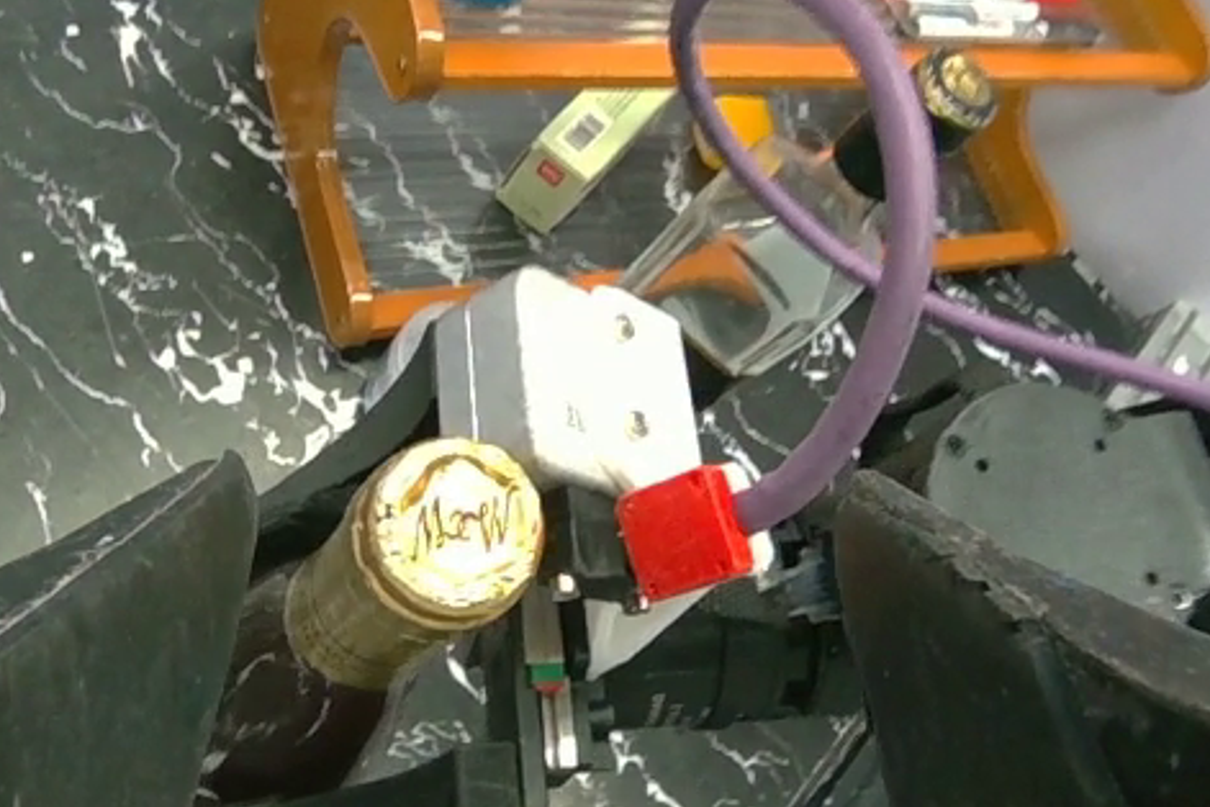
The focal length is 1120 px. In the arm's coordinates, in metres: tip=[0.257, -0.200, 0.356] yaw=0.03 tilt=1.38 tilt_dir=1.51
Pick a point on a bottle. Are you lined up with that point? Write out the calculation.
Bottle: pixel (425, 566)
Spot straight below the gripper: (180, 770)
Offset right in the picture ~ -0.005 m (measured in the arm's xy plane; from this camera angle, the point appears right of the landing spot)
Offset up in the picture ~ -0.004 m
Picture right, in the arm's axes = (cos(yaw), sin(yaw)) = (cos(0.03), sin(0.03)) = (1.000, 0.030)
Picture up, in the arm's axes = (-sin(yaw), cos(yaw)) = (-0.030, 1.000)
Move = offset right * picture right + offset up * picture up = -0.005 * (1.000, 0.030) + (-0.004) * (-0.030, 1.000) = (-0.005, -0.004) m
Target = tip + move = (0.257, -0.200) + (-0.005, -0.004) = (0.252, -0.204) m
Distance to move = sqrt((-0.005)**2 + (-0.004)**2) = 0.006 m
Lined up (within 0.02 m)? 0.006 < 0.02, so yes
